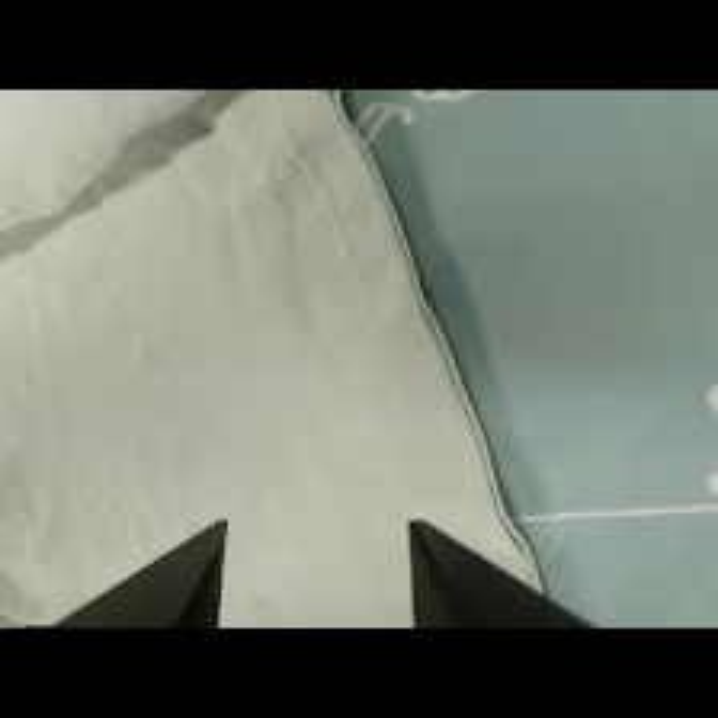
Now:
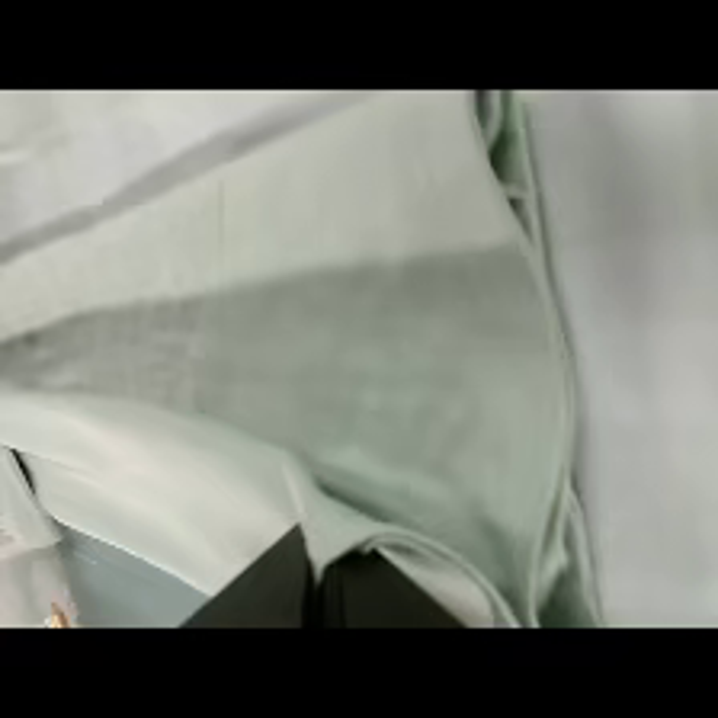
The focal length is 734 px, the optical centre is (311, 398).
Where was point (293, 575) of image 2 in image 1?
on the gripper
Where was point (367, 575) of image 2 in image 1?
on the gripper
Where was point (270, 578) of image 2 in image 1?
on the gripper
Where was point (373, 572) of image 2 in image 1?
on the gripper
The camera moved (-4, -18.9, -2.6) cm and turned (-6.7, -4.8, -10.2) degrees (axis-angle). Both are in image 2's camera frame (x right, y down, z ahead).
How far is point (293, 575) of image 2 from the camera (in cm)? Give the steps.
Same point in image 1: it moves with the camera, so can't triangulate
Depth by eye ≈ 15.6 cm
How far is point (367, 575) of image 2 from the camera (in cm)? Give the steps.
Same point in image 1: it moves with the camera, so can't triangulate
Depth by eye ≈ 15.6 cm
